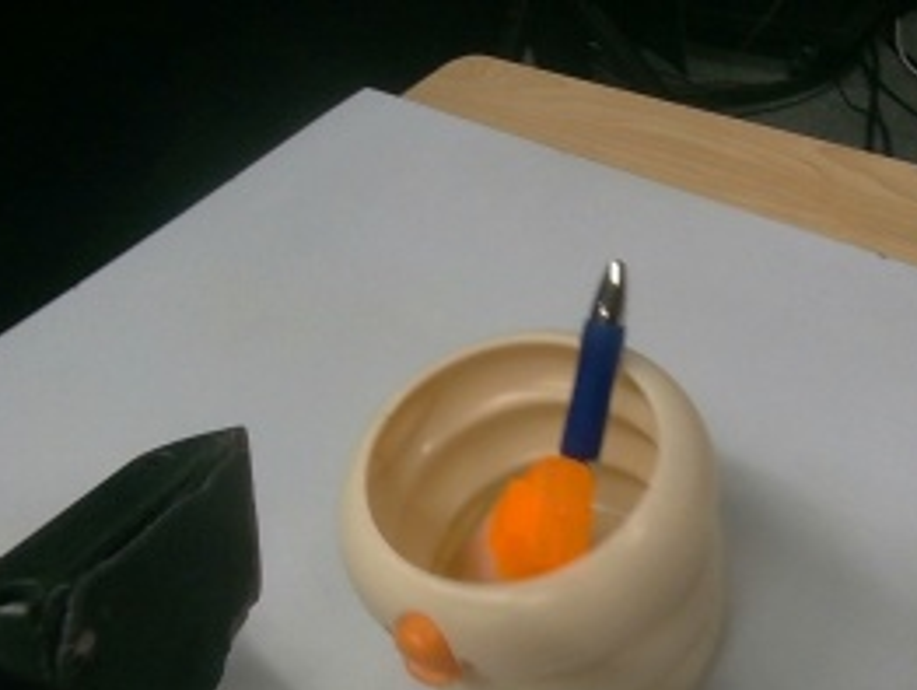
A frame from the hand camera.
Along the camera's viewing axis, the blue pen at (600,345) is 197mm out.
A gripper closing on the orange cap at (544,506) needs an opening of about 25mm.
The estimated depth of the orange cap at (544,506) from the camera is 176mm.
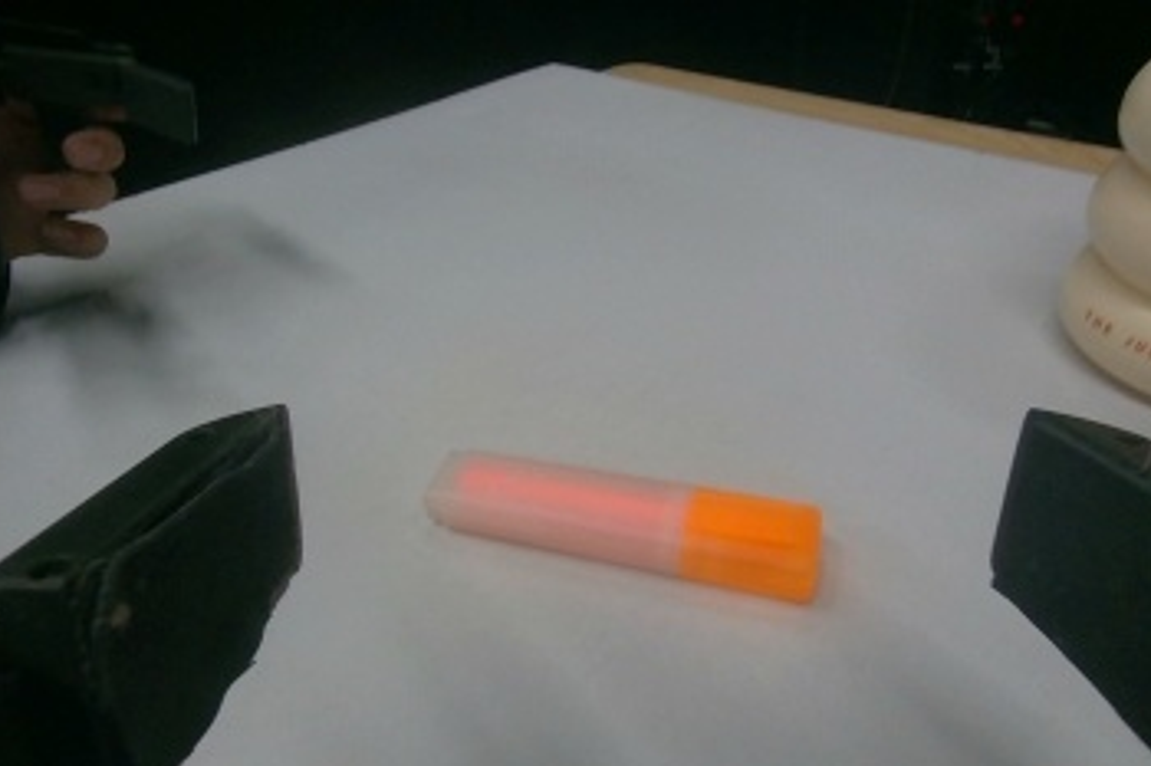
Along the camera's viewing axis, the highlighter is 188mm out.
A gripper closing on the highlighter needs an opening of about 24mm.
